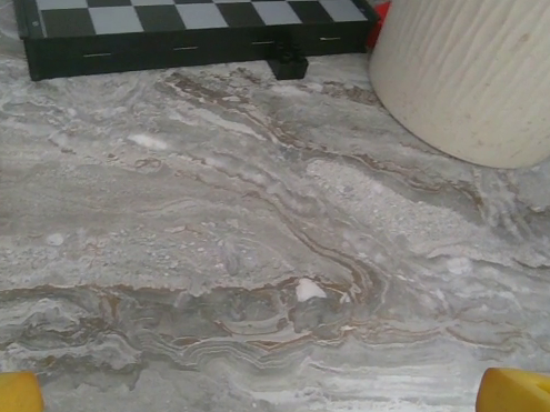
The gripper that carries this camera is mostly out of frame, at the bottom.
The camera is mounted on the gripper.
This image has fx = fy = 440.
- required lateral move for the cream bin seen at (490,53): Right.
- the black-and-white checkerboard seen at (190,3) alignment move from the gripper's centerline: 6.4 centimetres left / 9.0 centimetres up.
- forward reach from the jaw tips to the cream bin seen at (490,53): 29.8 centimetres.
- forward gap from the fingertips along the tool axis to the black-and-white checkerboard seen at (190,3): 40.1 centimetres.
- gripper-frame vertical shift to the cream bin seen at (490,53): 5.2 centimetres up.
